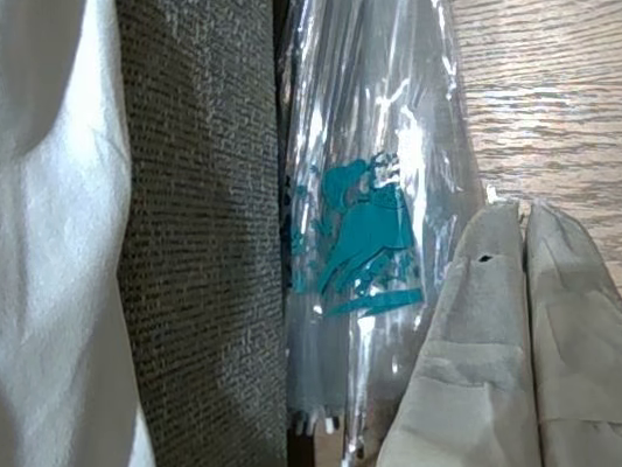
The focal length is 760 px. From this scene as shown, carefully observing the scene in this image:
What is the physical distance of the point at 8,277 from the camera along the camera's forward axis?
0.201 metres

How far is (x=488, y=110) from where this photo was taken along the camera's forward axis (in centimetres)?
53.9

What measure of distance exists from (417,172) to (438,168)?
2.3 centimetres

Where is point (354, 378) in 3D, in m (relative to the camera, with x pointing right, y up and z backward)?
(0.026, -0.088, -0.458)

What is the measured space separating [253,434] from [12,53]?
23.2 centimetres

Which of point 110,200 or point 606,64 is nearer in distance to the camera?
point 110,200

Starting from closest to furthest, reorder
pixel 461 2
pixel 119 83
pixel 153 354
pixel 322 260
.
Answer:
pixel 119 83 < pixel 153 354 < pixel 322 260 < pixel 461 2

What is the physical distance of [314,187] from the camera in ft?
1.583

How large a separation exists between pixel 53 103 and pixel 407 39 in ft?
1.041

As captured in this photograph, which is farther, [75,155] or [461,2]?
[461,2]

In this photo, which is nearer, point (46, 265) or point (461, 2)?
point (46, 265)

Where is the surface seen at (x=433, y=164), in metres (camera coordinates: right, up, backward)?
(0.079, 0.044, -0.487)

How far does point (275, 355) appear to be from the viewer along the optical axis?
424 mm

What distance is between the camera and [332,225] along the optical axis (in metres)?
0.470

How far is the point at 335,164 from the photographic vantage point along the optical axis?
1.571 feet

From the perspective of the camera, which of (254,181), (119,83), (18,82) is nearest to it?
(18,82)

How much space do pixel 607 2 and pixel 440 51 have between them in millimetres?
131

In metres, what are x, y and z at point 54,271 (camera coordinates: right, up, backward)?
(-0.066, -0.010, -0.213)

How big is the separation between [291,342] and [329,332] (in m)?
0.027

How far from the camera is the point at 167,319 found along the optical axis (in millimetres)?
293

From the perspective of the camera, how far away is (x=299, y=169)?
0.492 metres

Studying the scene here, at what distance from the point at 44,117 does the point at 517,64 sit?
15.42 inches

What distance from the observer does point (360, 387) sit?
45.6cm
